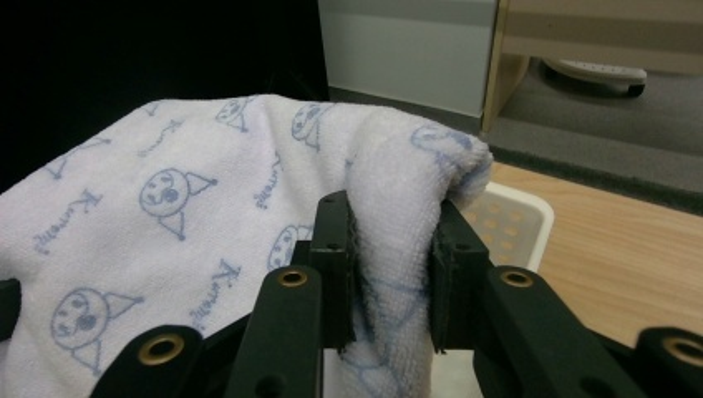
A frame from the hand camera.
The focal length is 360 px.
Prompt: How do the spot at pixel [339, 191] and the basket at [513, 224] compare, which is closer to the camera?
Response: the spot at pixel [339, 191]

Prompt: whats closer to the camera the spot at pixel [594, 206] or the spot at pixel [466, 60]
Response: the spot at pixel [594, 206]

Prompt: The spot at pixel [591, 241] nearer to the lens than the spot at pixel [300, 163]? (Y/N)
Response: N

